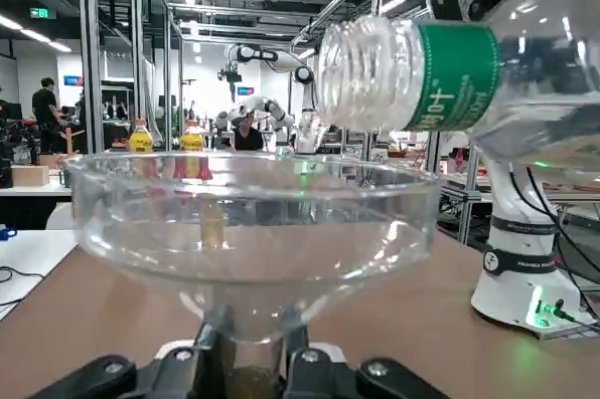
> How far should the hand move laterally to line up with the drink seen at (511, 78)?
About 108 millimetres right.
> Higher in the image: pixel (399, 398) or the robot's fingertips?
In the image, the robot's fingertips appear higher than pixel (399, 398).
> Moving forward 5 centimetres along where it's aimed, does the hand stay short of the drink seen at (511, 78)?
No.
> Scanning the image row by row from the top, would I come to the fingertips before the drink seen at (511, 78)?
No.
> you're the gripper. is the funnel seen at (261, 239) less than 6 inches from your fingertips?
Yes.
